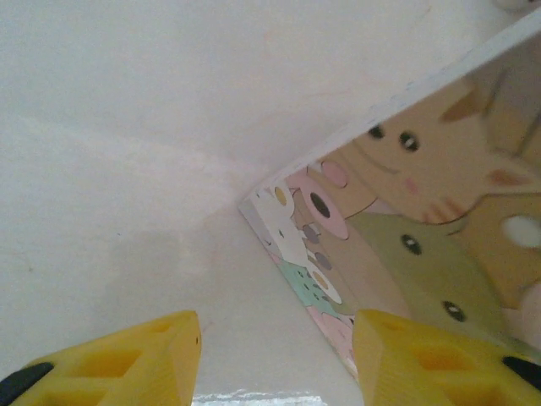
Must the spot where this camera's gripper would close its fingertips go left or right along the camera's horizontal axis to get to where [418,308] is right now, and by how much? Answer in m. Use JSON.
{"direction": "right", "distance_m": 0.036}

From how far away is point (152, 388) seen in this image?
0.061 meters

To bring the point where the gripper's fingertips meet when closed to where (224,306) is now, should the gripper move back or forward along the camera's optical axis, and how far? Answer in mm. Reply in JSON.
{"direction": "forward", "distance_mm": 80}

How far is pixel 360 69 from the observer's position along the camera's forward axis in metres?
0.225

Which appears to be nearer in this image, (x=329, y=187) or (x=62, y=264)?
(x=329, y=187)

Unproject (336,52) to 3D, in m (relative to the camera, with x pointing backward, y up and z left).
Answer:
(-0.220, 0.100, -0.044)

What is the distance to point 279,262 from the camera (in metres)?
0.180

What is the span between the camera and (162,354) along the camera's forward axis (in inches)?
2.64

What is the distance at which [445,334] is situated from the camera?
0.239 feet

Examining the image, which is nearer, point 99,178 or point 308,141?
point 99,178

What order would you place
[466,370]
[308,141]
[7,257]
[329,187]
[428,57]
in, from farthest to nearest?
[428,57], [308,141], [7,257], [329,187], [466,370]

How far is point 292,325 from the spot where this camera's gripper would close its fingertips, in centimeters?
9.8

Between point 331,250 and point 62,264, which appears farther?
point 62,264

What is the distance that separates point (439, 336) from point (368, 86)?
0.190m

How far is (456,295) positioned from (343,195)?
1.35 inches

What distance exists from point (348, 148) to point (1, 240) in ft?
0.510

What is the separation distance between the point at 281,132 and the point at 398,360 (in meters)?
0.155

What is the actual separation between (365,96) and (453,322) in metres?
0.180

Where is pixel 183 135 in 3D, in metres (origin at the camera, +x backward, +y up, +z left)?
(-0.178, 0.036, 0.047)

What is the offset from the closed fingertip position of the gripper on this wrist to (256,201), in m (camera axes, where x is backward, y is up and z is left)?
(-0.061, 0.035, 0.008)

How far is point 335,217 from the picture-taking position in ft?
0.321

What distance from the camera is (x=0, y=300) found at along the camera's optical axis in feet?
0.464

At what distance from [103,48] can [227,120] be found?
0.073 metres

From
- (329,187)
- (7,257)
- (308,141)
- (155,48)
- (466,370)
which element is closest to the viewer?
(466,370)

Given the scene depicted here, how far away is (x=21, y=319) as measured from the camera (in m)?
0.143

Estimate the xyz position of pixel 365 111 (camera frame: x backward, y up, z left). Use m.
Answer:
(-0.222, 0.061, -0.063)

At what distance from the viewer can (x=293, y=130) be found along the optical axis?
20.1 centimetres
